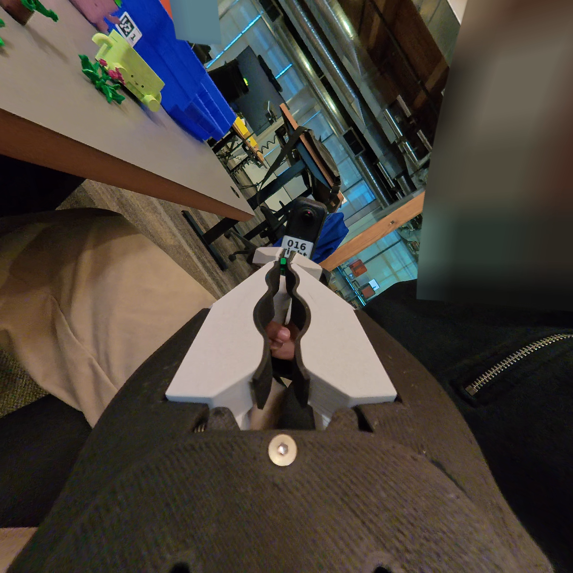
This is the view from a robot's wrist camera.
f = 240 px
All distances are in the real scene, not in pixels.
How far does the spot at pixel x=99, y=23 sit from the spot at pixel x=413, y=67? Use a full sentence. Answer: The spot at pixel x=413, y=67 and the spot at pixel x=99, y=23 are 467.8cm apart.
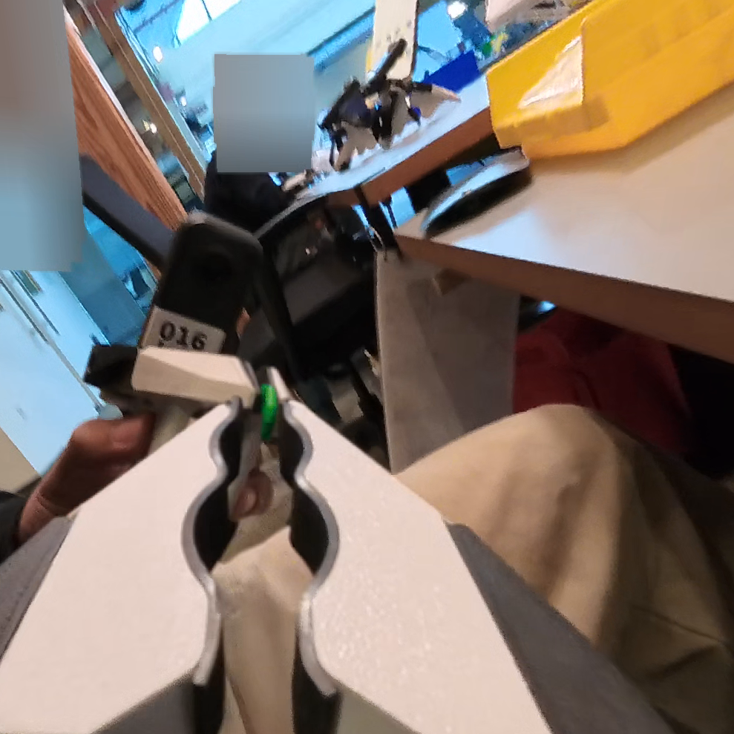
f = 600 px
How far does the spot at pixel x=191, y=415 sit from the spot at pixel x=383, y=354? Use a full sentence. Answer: The spot at pixel x=383, y=354 and the spot at pixel x=191, y=415 are 71.3cm apart.
